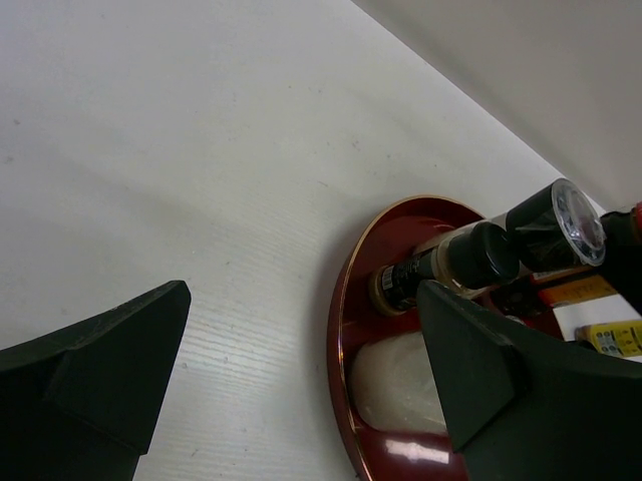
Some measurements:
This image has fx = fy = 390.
distance from fingertips to the round red tray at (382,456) ... 17.8 cm
